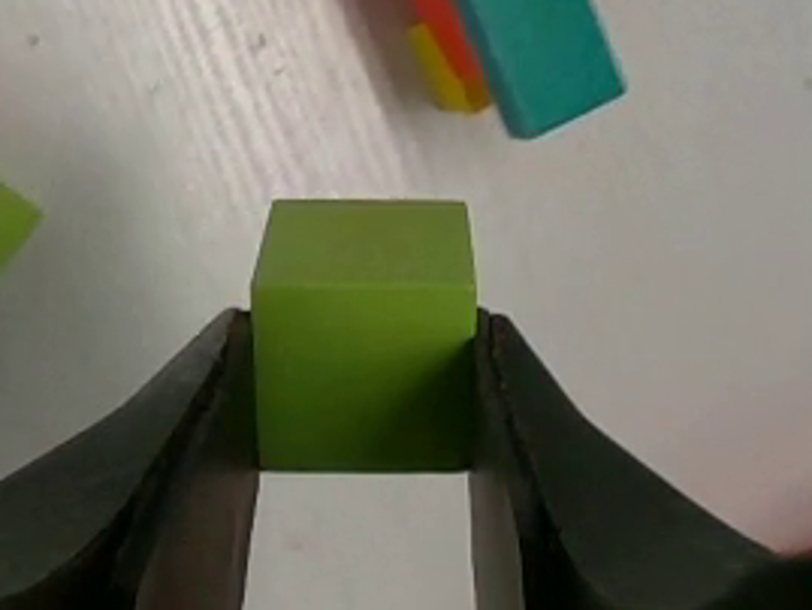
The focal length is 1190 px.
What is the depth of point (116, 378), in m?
0.288
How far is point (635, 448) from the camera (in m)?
0.334
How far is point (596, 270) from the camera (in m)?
0.325
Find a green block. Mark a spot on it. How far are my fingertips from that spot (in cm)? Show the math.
Where the fingertips would meet: at (367, 340), depth ≈ 14.9 cm
Green block: at (366, 282), depth ≈ 13.3 cm
Forward = object depth - fingertip depth = 13.3 - 14.9 = -1.6 cm
Right of the fingertips ≈ 0.1 cm
Down from the fingertips ≈ -0.8 cm
Distance = √(forward² + right² + down²) = √((-1.6)² + 0.1² + (-0.8)²) = 1.8 cm
